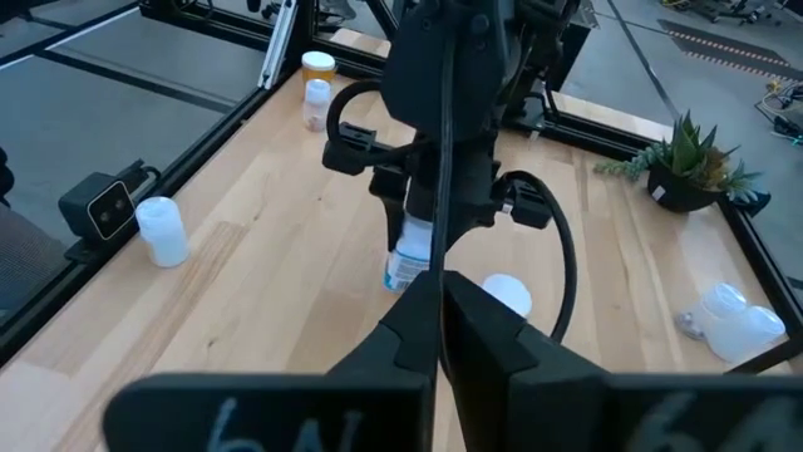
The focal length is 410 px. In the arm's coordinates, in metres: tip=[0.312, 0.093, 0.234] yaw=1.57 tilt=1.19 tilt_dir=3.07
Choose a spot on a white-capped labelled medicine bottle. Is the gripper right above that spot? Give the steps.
White-capped labelled medicine bottle: pixel (157, 212)
Going straight down, the gripper lands: below the image
Offset right in the image ≈ -0.188 m
Offset up in the image ≈ 0.190 m
Image right, in the arm's axes = (cos(yaw), sin(yaw)) = (cos(1.57), sin(1.57)) = (0.001, 1.000)
Image up, in the arm's axes = (-sin(yaw), cos(yaw)) = (-1.000, 0.001)
Move = offset right × image right + offset up × image up = -0.188 × (0.001, 1.000) + 0.190 × (-1.000, 0.001) = (-0.190, -0.188) m
Goal = tip + move = (0.312, 0.093) + (-0.190, -0.188) = (0.122, -0.095) m
Length of the move = √((-0.190)² + (-0.188)²) = 0.267 m
Lined up (within 0.02 m)? 0.267 ≥ 0.02, so no
